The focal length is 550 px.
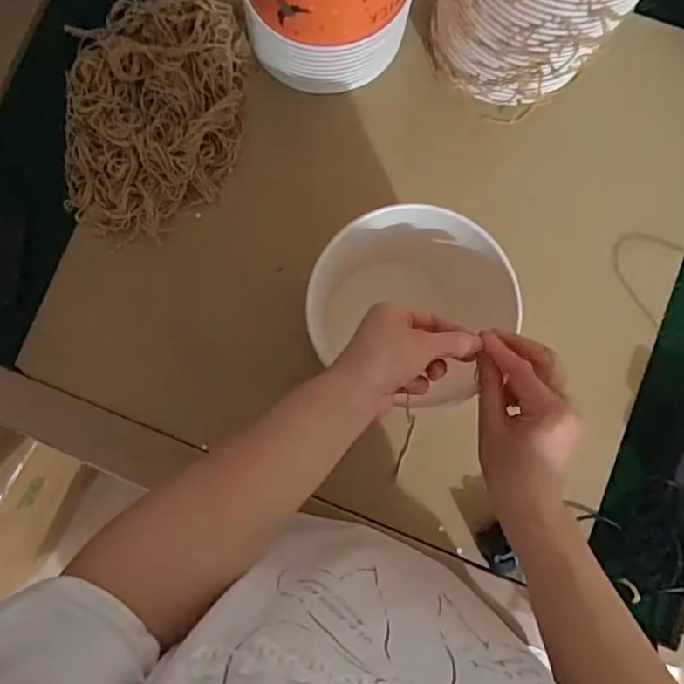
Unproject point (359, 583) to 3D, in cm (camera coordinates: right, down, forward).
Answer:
(1.0, 15.4, 36.2)

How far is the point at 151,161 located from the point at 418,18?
319mm

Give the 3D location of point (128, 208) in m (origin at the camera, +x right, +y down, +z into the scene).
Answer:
(-0.218, -0.137, 0.541)

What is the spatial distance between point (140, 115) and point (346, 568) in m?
0.465

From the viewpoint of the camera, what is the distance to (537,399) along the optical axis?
38.4cm

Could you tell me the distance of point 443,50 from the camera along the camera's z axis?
22.81 inches

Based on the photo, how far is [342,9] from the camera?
18.27 inches

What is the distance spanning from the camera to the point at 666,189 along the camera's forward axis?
593 millimetres

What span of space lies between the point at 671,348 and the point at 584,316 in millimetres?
82

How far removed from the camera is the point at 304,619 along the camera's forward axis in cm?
29.0

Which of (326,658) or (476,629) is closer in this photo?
(326,658)

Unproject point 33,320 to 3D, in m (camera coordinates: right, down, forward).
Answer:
(-0.324, -0.023, 0.550)

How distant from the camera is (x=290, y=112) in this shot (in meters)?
0.575

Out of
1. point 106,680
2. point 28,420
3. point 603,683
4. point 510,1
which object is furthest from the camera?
point 28,420

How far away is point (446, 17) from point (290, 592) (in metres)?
0.533

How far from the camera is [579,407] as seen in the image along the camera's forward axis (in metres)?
0.595

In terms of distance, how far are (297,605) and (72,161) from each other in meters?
0.481

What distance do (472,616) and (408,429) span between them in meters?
0.203

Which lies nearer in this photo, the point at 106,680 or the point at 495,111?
the point at 106,680

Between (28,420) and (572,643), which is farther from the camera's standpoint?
(28,420)

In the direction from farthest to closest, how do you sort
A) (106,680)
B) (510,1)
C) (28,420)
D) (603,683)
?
(28,420) > (510,1) > (603,683) > (106,680)

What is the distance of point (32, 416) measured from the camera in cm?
54.9

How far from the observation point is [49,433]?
0.552 meters
